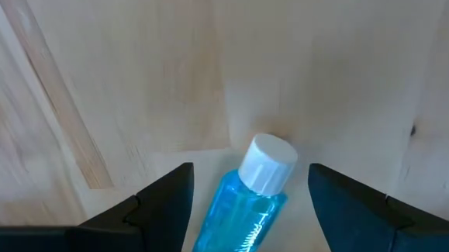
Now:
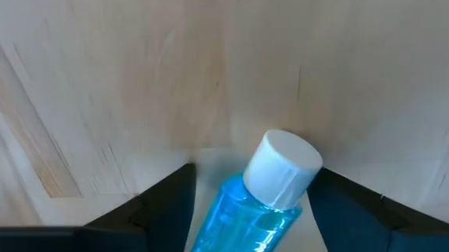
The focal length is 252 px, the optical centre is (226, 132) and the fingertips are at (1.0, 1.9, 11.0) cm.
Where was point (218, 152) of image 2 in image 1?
[219, 150]
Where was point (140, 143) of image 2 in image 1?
[159, 143]
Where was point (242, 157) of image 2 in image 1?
[238, 154]
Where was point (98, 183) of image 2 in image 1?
[127, 176]
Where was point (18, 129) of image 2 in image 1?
[68, 134]
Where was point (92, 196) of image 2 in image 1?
[122, 187]
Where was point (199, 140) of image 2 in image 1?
[204, 141]
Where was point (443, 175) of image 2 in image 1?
[407, 168]
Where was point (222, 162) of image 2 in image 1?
[223, 158]
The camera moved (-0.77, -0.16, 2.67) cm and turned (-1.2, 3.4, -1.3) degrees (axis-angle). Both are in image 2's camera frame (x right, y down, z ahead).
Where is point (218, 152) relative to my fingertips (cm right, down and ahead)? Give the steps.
Same point in image 1: (219, 150)
Lens distortion: small
Corrected for the turn = (219, 150) rotated by (1.2, -3.4, 1.3) degrees = (204, 144)
Shift in x = 204 - 218 = -14 px
Pixels from centre = 204 - 226 = -22 px
Depth = (focal length * move right - pixels from centre * move ahead) / shift = (252 * (-0.77) - (-22) * 2.67) / (-14) = (-194.04 - (-58.74)) / (-14) = -135.3 / (-14) = 9.7 cm
Right of the camera = (x - centre x) * depth / focal length = (218 - 226) * 9.7 / 252 = -0.3 cm
Down from the camera = (y - centre y) * depth / focal length = (152 - 132) * 9.7 / 252 = 0.8 cm
Offset = (right, down, depth) - fingertips = (-0.3, 0.8, 9.7) - (1.0, 1.9, 11.0) = (-1.3, -1.1, -1.3) cm
Would closing now pinch that exact spot? maybe
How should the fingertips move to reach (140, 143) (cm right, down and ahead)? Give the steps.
Same point in image 1: (159, 143)
Lens distortion: small
Corrected for the turn = (159, 143) rotated by (1.2, -3.4, 1.3) degrees = (143, 136)
Shift in y = 136 - 143 = -7 px, too small to triangulate
Estimated depth ~ 9.7 cm
Right of the camera = (x - centre x) * depth / focal length = (140 - 226) * 9.7 / 252 = -3.3 cm
Down from the camera = (y - centre y) * depth / focal length = (143 - 132) * 9.7 / 252 = 0.4 cm
Offset = (right, down, depth) - fingertips = (-3.3, 0.4, 9.7) - (1.0, 1.9, 11.0) = (-4.3, -1.5, -1.3) cm
Would closing now pinch that exact spot? no
